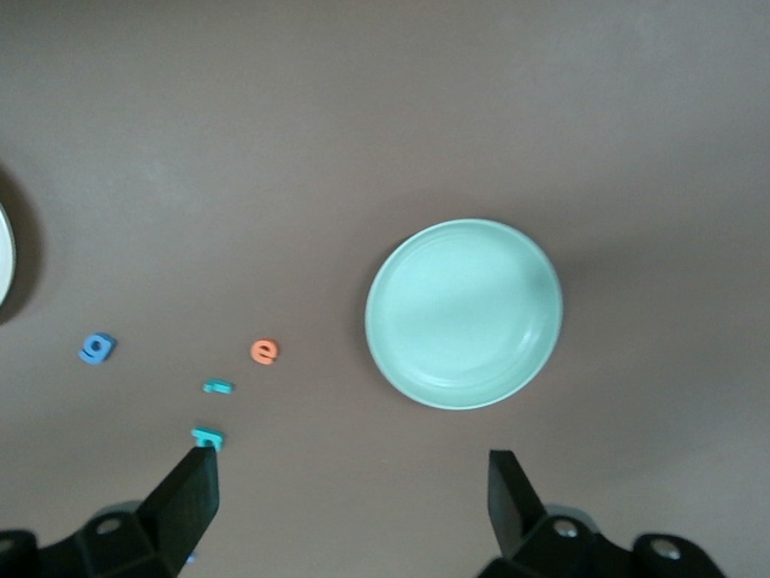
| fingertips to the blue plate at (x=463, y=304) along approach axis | 32.5 centimeters |
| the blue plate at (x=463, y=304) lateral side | right |
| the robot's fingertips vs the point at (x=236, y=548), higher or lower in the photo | higher |
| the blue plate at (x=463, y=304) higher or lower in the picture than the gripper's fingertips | higher |
